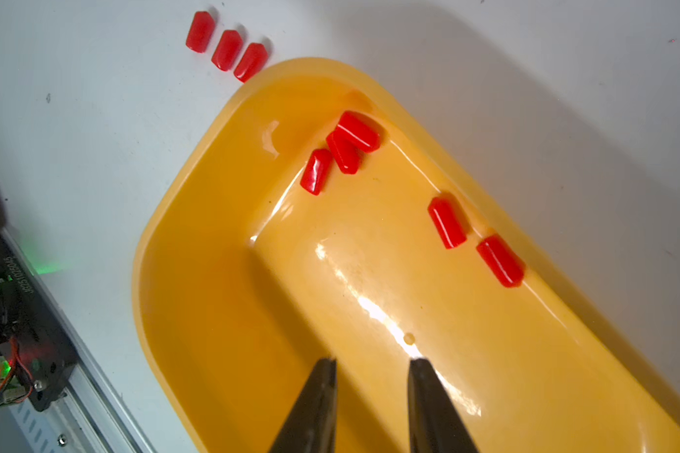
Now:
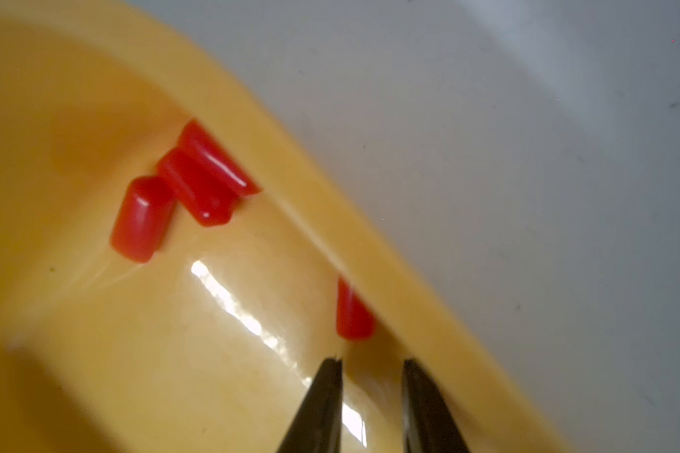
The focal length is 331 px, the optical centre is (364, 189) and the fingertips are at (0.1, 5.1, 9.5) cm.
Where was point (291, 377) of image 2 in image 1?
[393, 265]
